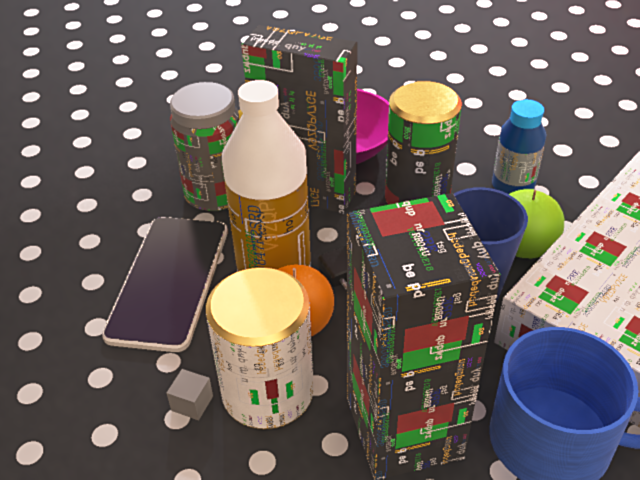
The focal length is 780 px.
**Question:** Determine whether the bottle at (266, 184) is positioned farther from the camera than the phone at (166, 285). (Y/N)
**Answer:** N

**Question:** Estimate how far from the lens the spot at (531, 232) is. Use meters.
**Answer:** 0.690 m

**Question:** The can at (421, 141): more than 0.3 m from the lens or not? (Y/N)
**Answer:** Y

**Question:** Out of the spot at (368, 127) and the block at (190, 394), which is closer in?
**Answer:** The block at (190, 394)

